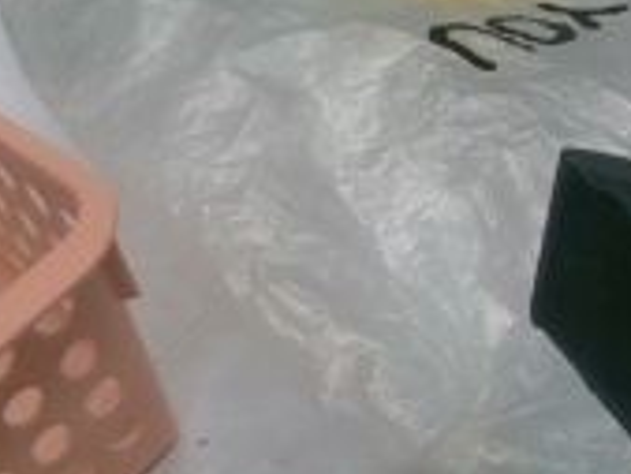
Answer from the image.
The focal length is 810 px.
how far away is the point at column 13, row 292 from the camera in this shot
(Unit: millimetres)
136
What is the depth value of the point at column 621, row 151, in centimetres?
25.6
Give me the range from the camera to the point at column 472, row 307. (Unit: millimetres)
225
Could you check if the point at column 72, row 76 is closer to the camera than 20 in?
Yep
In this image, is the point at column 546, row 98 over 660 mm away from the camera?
Nope
